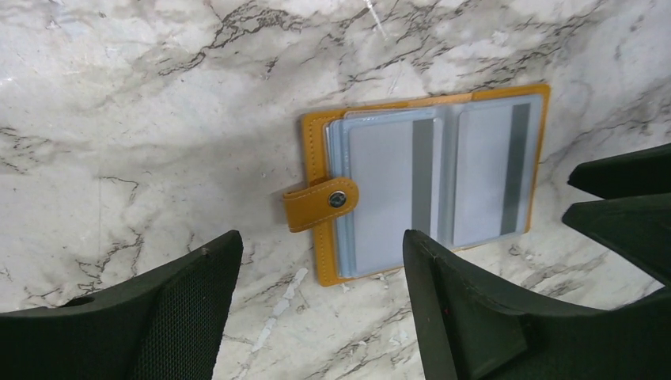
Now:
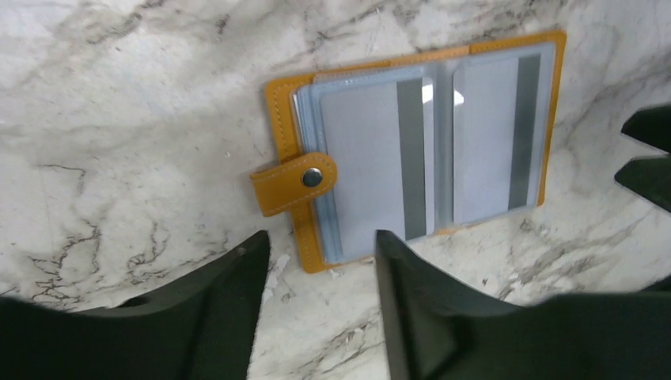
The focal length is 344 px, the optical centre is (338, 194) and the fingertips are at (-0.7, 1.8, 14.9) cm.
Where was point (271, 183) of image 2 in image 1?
[301, 202]
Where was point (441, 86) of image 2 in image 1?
[448, 126]
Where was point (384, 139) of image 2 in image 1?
[400, 169]
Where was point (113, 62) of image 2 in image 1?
[176, 91]
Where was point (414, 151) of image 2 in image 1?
[423, 180]
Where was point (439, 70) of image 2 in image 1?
[447, 113]
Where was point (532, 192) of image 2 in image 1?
[521, 220]
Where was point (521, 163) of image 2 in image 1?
[511, 194]
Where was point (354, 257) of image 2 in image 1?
[365, 273]
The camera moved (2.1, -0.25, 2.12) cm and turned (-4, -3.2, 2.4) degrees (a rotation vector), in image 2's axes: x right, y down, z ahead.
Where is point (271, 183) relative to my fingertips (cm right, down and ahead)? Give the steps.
Same point in image 1: (301, 202)
Lens distortion: small
Without the rotation = (301, 202) rotated by (4, 3.2, -2.4) degrees = (320, 179)
Disparity in x = 320 - 271 = 49 px
Pixels from centre = 320 - 338 = -18 px
Depth = (focal length * move right - pixels from centre * move ahead) / disparity = (344 * 2.1 - (-18) * 2.12) / 49 = (722.4 - (-38.16)) / 49 = 760.56 / 49 = 15.5 cm
Right of the camera = (x - centre x) * depth / focal length = (271 - 338) * 15.5 / 344 = -3.0 cm
Down from the camera = (y - centre y) * depth / focal length = (183 - 194) * 15.5 / 344 = -0.5 cm
From the fingertips = (right, down, depth) - fingertips = (-3.0, -0.5, 15.5) - (-0.7, 1.8, 14.9) = (-2.3, -2.3, 0.6) cm
Between the fingers? no
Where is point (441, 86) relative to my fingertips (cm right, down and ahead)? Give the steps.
Same point in image 1: (448, 126)
Lens distortion: small
Without the rotation = (448, 126) rotated by (4, 3.2, -2.4) degrees = (468, 94)
Disparity in x = 468 - 441 = 27 px
Pixels from centre = 468 - 338 = 130 px
Depth = (focal length * move right - pixels from centre * move ahead) / disparity = (344 * 2.1 - 130 * 2.12) / 27 = (722.4 - 275.6) / 27 = 446.8 / 27 = 16.5 cm
Right of the camera = (x - centre x) * depth / focal length = (441 - 338) * 16.5 / 344 = 4.9 cm
Down from the camera = (y - centre y) * depth / focal length = (86 - 194) * 16.5 / 344 = -5.2 cm
From the fingertips = (right, down, depth) - fingertips = (4.9, -5.2, 16.5) - (-0.7, 1.8, 14.9) = (5.6, -7.0, 1.6) cm
Between the fingers? no
